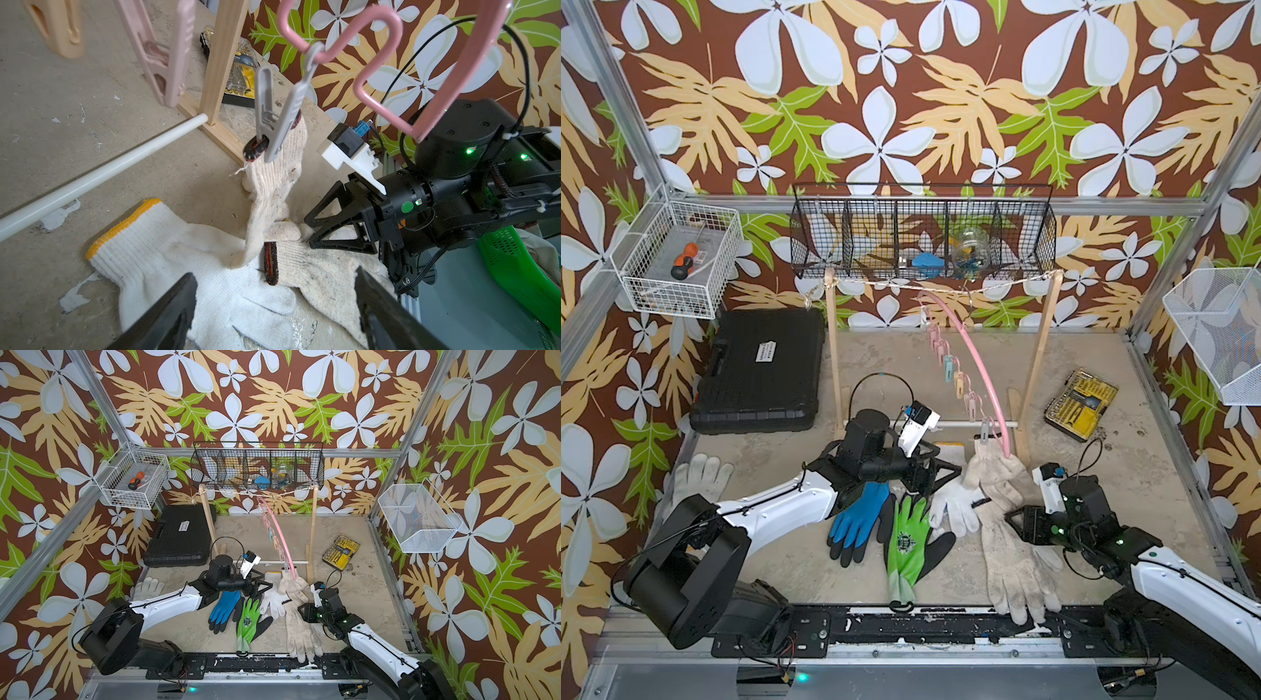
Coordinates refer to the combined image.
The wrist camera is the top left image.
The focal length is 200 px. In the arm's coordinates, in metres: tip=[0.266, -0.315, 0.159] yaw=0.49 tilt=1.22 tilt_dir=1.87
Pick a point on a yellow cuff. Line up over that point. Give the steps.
Yellow cuff: at (170, 242)
Spot straight below the gripper: (213, 316)
Gap right in the picture ≈ -0.056 m
Gap up in the picture ≈ 0.056 m
Picture right, in the arm's axes = (cos(yaw), sin(yaw)) = (cos(0.49), sin(0.49)) = (0.882, 0.471)
Picture up, in the arm's axes = (-sin(yaw), cos(yaw)) = (-0.471, 0.882)
Move = gap right × picture right + gap up × picture up = -0.056 × (0.882, 0.471) + 0.056 × (-0.471, 0.882) = (-0.076, 0.023) m
Target = tip + move = (0.266, -0.315) + (-0.076, 0.023) = (0.190, -0.292) m
Distance to move = √((-0.076)² + 0.023²) = 0.079 m
Already lined up (within 0.02 m)? 0.079 ≥ 0.02, so no
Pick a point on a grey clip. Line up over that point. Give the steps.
Grey clip: at (273, 121)
Spot straight below the gripper: (213, 316)
Gap right in the picture ≈ -0.017 m (measured parallel to the ground, though from here the point appears right of the landing spot)
Gap up in the picture ≈ 0.077 m
Picture right, in the arm's axes = (cos(yaw), sin(yaw)) = (cos(0.49), sin(0.49)) = (0.882, 0.471)
Picture up, in the arm's axes = (-sin(yaw), cos(yaw)) = (-0.471, 0.882)
Move = gap right × picture right + gap up × picture up = -0.017 × (0.882, 0.471) + 0.077 × (-0.471, 0.882) = (-0.051, 0.060) m
Target = tip + move = (0.266, -0.315) + (-0.051, 0.060) = (0.215, -0.255) m
Distance to move = √((-0.051)² + 0.060²) = 0.079 m
Already lined up (within 0.02 m)? 0.079 ≥ 0.02, so no
